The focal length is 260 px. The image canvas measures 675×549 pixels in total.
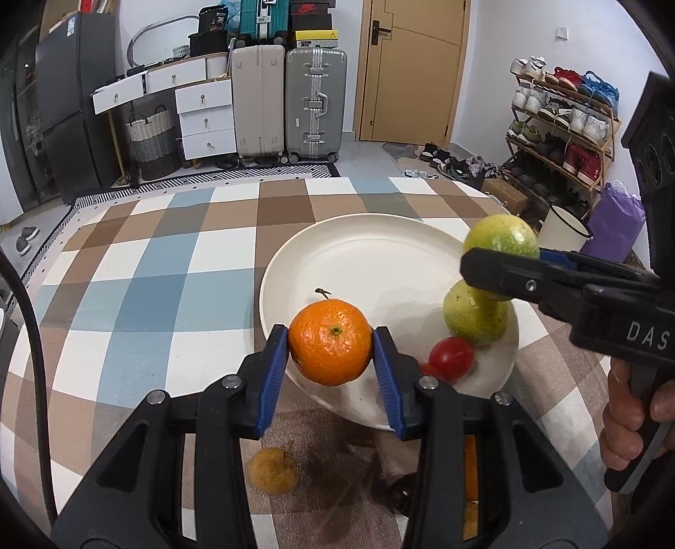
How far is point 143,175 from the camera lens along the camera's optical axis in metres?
1.490

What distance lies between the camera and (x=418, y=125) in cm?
210.4

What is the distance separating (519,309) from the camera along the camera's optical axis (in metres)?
0.220

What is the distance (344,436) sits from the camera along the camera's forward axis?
0.136 metres

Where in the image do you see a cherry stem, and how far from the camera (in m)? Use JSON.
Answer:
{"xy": [323, 292], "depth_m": 0.216}

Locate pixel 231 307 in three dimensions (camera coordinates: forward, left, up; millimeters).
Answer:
(208, 84, -36)

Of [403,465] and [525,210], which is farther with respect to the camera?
[525,210]

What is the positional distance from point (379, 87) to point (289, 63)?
3.202 feet

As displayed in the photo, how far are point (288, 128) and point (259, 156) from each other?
0.276m

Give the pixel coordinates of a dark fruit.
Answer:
(401, 494)

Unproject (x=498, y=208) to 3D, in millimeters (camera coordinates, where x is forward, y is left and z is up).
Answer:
(394, -308, 103)

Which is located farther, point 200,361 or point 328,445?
point 200,361

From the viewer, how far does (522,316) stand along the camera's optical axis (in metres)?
0.213

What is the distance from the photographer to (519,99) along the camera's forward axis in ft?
3.286

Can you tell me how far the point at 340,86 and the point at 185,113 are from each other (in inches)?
39.42

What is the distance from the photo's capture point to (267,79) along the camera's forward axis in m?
1.241

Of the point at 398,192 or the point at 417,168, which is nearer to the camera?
the point at 398,192

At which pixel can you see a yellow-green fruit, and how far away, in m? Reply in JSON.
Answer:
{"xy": [475, 315], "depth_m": 0.161}

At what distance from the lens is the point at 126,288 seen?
0.674 ft

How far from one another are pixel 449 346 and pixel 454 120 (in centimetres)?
273.9

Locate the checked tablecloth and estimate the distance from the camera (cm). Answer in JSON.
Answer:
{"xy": [148, 275], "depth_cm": 22.2}

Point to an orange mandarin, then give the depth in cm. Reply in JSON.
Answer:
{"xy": [330, 341], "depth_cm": 10.7}

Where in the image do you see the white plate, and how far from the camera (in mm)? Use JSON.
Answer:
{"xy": [363, 254], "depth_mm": 256}
